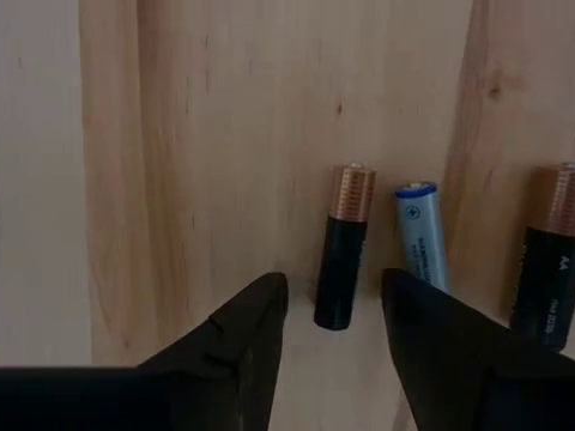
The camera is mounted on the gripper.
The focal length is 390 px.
The camera is separated from the spot at <479, 226> by 10.3 cm.
Measured from the camera, the spot at <67, 328> is 10.7 cm away.
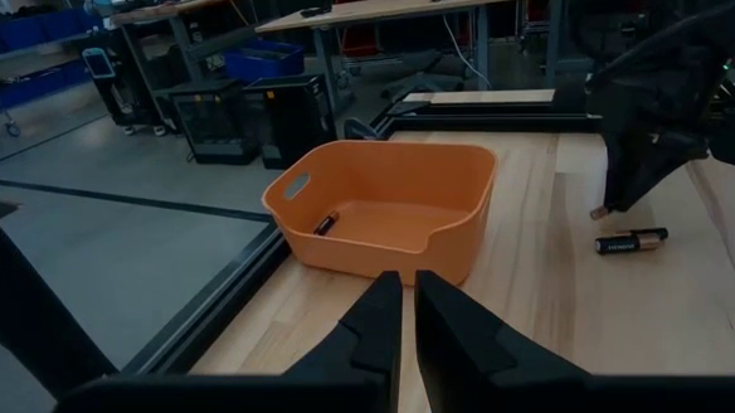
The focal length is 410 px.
The camera is separated from the spot at <81, 319> by 168.1 cm.
Measured from the camera, the spot at <223, 174> is 271.0 cm away.
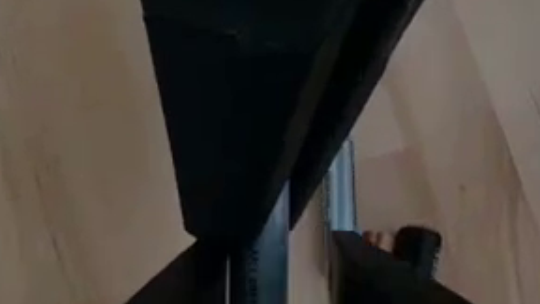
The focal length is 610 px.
The camera is separated from the spot at <25, 303> by 14.5 cm.
Measured from the camera, the spot at <269, 256> is 9.9 cm away.
